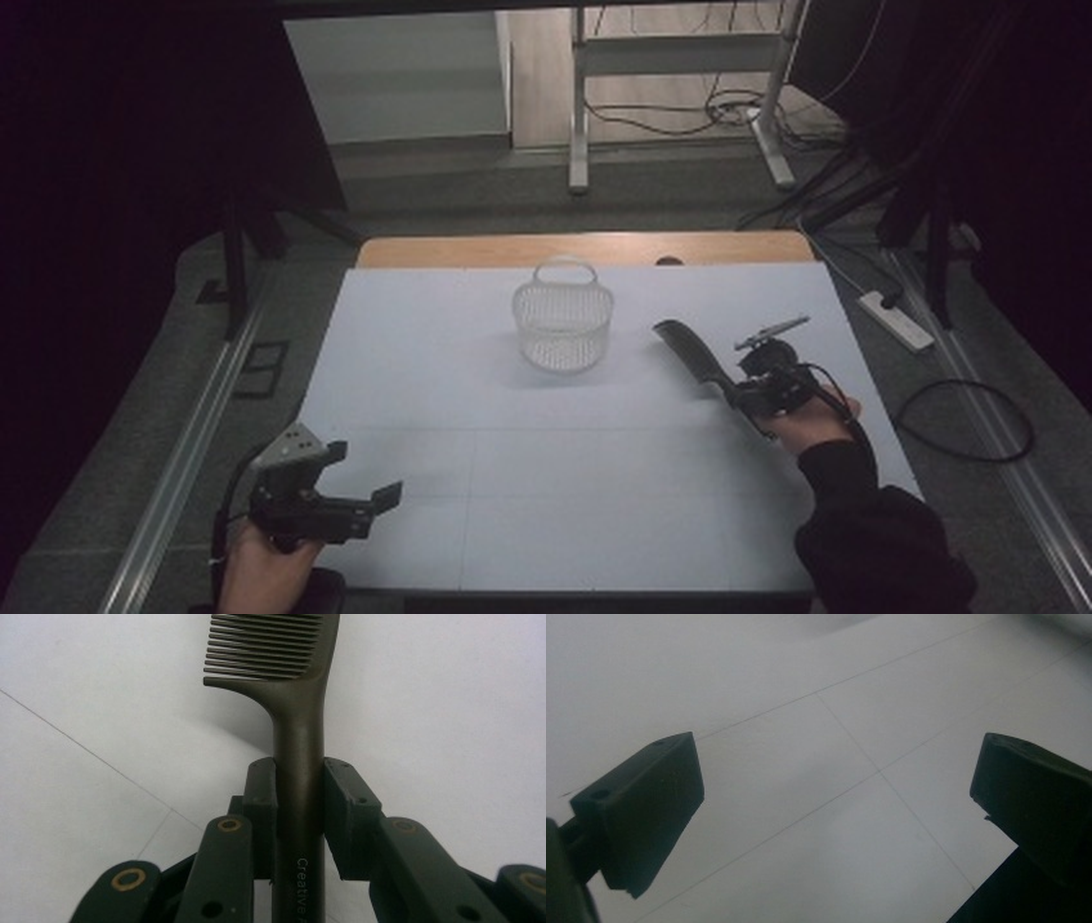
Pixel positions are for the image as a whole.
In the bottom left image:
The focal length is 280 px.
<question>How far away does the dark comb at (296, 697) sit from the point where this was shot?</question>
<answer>That's 8.8 cm.</answer>
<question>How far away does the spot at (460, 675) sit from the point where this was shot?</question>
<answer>That's 13.8 cm.</answer>
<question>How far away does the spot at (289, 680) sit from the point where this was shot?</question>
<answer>That's 8.8 cm.</answer>
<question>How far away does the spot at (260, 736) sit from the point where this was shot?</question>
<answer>That's 13.1 cm.</answer>
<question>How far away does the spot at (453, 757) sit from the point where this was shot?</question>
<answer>That's 13.0 cm.</answer>
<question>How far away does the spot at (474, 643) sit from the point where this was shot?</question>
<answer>That's 14.2 cm.</answer>
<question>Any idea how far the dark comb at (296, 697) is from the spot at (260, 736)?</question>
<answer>I get 4.6 cm.</answer>
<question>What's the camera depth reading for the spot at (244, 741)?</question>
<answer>It's 13.1 cm away.</answer>
